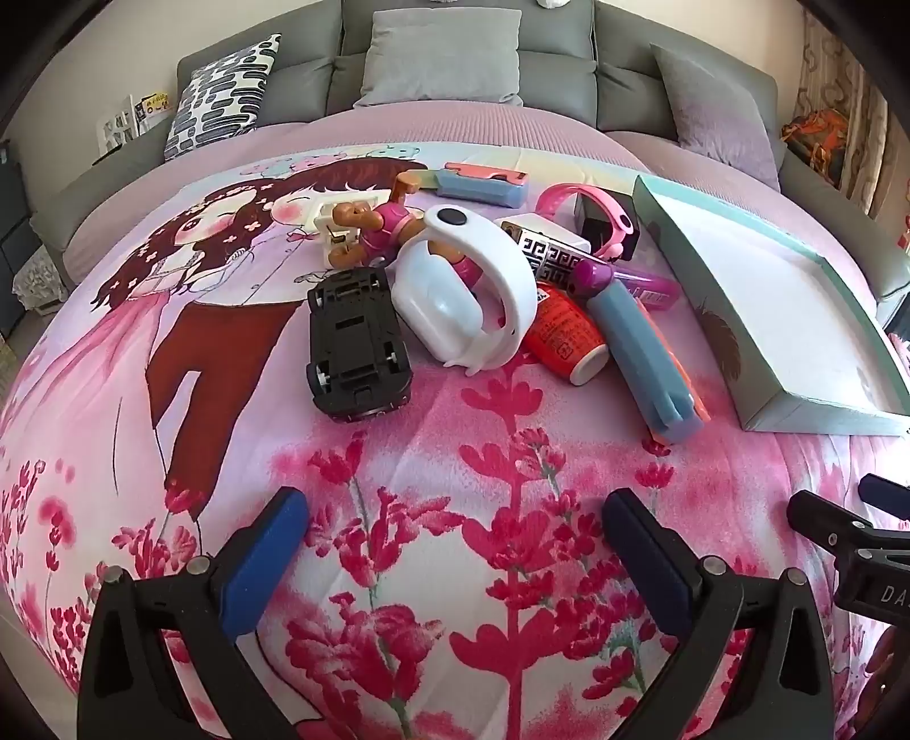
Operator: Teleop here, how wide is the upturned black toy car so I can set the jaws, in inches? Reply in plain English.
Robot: Probably around 1.4 inches.
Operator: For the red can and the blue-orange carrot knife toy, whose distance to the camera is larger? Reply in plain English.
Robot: The red can is the farther one.
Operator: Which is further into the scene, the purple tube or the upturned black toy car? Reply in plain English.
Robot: The purple tube is farther.
